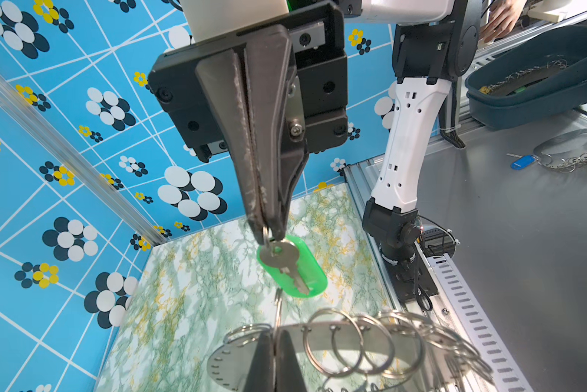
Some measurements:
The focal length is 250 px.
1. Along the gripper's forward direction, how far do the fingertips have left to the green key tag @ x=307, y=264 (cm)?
Looks like 2 cm.
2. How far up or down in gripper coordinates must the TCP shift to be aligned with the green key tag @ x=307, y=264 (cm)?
The gripper should go 2 cm up.
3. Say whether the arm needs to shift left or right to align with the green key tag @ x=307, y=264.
right
